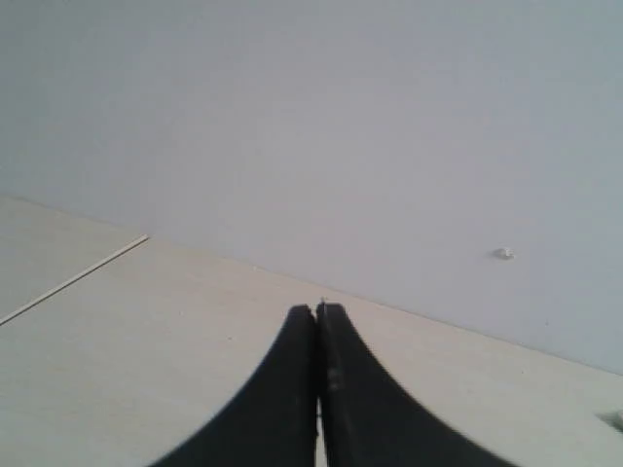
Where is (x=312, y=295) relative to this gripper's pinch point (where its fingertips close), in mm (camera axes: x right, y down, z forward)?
(3, 87, 562)

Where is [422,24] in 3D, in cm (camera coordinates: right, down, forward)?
(12.9, -21.4, 55.1)

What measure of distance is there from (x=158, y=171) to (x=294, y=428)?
670mm

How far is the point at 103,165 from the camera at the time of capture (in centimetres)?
71.1

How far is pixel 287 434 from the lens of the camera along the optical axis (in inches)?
2.60

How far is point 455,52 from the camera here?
0.555 m

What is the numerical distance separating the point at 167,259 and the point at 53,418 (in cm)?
32.2

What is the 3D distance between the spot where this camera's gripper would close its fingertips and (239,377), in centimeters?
39.1

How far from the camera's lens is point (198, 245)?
728mm

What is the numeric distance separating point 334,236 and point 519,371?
29.1 centimetres

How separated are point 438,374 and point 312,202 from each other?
268 mm

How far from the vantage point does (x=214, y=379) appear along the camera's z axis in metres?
0.467

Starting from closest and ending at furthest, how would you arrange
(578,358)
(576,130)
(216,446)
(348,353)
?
(216,446)
(348,353)
(576,130)
(578,358)

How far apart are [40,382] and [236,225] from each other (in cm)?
33.6

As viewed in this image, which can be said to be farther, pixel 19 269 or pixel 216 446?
pixel 19 269

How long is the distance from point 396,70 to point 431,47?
0.046m

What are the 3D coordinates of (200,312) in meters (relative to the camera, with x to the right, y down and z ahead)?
(-0.131, 0.120, 0.573)

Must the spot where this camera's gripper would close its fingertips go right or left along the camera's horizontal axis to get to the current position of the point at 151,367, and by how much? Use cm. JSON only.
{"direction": "left", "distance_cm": 15.4}

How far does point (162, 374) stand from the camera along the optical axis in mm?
460

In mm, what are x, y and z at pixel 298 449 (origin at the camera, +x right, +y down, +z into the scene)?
(-1, 30, 62)

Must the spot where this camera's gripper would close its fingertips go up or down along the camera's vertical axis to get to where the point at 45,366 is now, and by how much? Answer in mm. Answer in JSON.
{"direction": "down", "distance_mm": 107}

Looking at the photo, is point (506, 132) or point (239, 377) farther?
point (506, 132)

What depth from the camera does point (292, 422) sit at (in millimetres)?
69

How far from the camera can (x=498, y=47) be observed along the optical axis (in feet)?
1.785

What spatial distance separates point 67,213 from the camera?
75.8 centimetres

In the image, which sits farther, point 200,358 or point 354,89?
point 354,89

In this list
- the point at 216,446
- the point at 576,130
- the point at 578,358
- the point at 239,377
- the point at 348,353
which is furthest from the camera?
the point at 578,358
